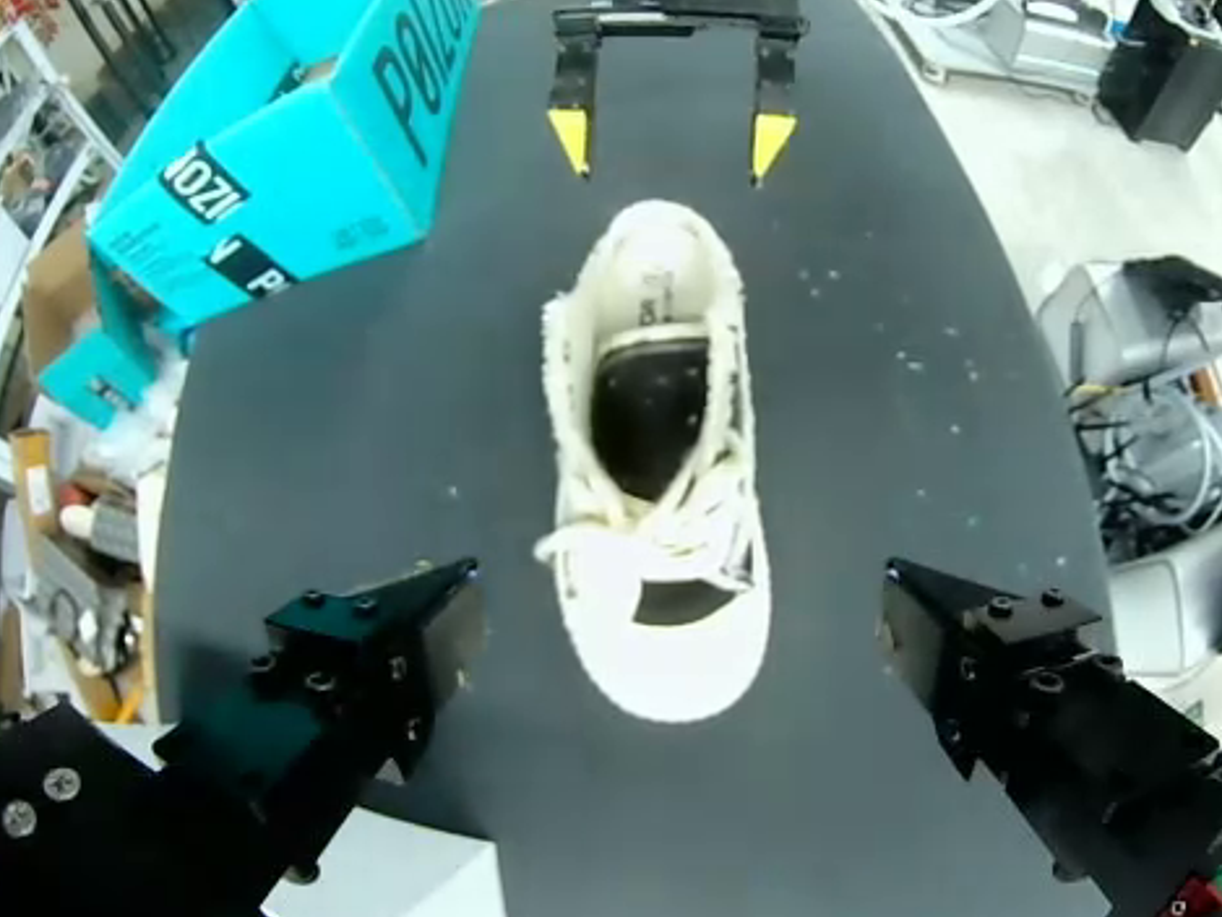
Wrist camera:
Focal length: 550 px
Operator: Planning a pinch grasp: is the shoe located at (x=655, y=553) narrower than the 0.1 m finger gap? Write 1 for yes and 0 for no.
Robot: 1
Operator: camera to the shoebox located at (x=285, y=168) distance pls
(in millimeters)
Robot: about 265 mm
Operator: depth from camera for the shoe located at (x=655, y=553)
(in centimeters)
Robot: about 19.5 cm
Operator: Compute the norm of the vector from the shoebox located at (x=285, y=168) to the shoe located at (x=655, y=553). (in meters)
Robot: about 0.320 m
